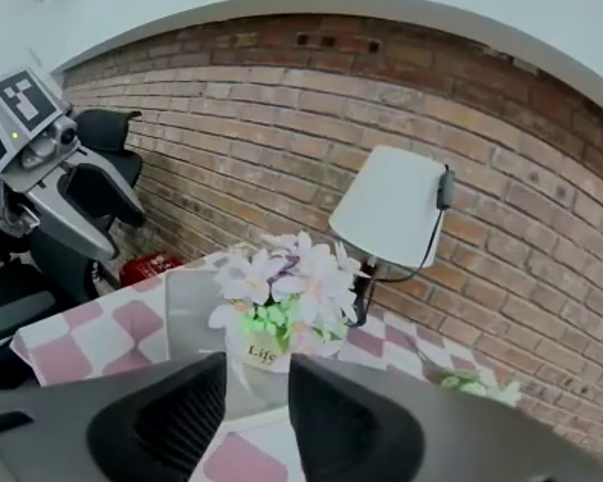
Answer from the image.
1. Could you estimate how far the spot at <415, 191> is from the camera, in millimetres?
336
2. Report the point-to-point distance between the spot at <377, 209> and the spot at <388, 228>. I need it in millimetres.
33
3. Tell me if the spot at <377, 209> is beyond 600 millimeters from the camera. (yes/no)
No
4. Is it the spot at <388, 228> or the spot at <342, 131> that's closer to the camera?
spot at <388, 228>
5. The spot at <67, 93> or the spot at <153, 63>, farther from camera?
spot at <67, 93>
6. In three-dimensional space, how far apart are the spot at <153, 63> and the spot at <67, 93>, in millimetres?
1316
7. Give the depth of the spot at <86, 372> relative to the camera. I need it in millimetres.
189
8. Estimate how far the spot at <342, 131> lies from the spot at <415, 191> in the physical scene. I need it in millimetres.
273
